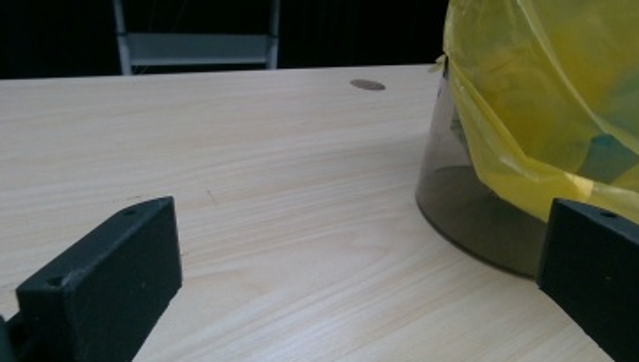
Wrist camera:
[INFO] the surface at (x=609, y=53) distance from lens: 16.5cm
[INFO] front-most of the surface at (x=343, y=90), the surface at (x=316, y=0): the surface at (x=343, y=90)
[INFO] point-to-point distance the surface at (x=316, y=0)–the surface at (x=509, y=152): 243.8cm
